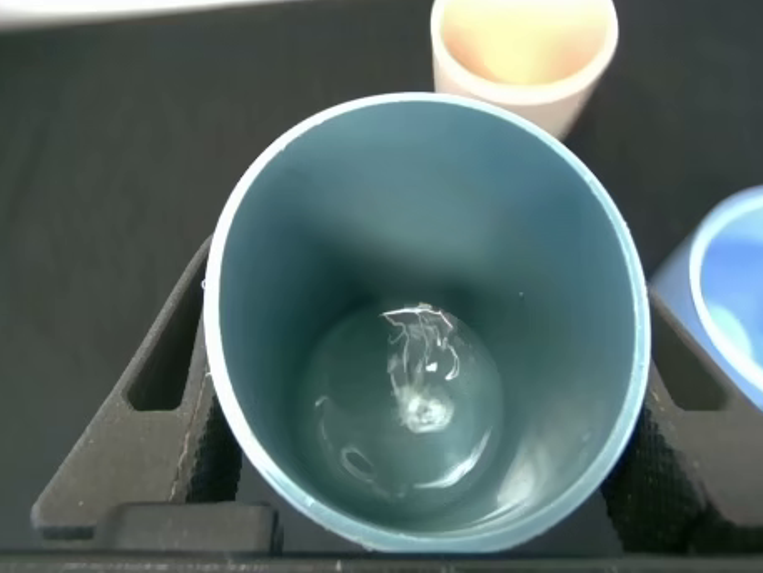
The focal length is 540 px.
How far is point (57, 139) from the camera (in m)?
0.385
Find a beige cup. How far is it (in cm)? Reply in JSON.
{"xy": [521, 22], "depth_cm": 26.2}
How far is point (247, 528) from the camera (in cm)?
6.2
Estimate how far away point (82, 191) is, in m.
0.365
